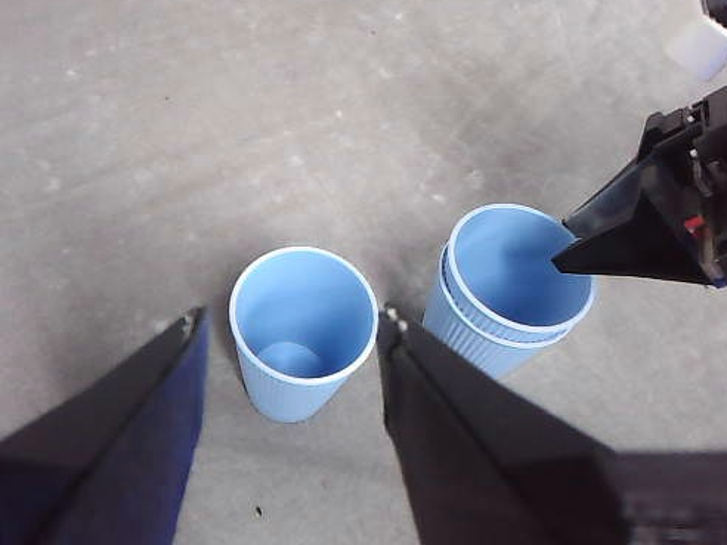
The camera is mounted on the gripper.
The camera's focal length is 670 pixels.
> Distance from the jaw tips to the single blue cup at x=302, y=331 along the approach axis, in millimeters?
292 mm ahead.
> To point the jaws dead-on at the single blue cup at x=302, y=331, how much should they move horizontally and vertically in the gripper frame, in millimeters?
Shift 4 mm right and 180 mm down.
